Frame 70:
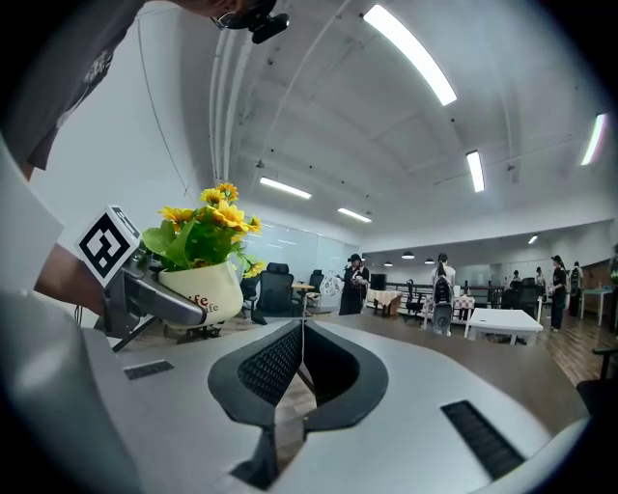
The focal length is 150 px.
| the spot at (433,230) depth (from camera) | 3.7 meters |
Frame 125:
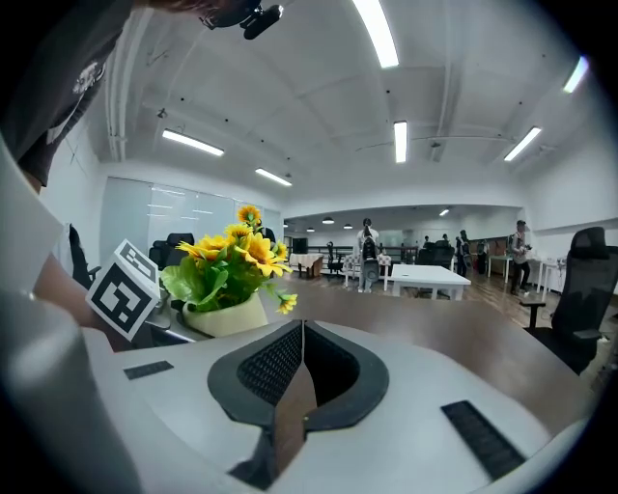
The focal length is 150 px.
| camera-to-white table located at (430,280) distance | 0.9 meters |
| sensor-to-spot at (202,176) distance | 3.2 meters |
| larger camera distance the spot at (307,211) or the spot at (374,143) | the spot at (307,211) |
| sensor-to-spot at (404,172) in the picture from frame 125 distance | 3.7 meters |
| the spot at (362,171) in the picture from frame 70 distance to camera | 3.6 meters |
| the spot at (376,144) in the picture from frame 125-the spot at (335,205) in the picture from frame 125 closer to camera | the spot at (376,144) in the picture from frame 125 |
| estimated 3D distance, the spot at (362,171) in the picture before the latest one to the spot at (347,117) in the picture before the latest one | 1.7 meters |
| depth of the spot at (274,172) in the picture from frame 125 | 4.9 meters |
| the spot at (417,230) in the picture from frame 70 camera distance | 4.1 meters |
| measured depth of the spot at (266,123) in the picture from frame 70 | 2.4 meters |
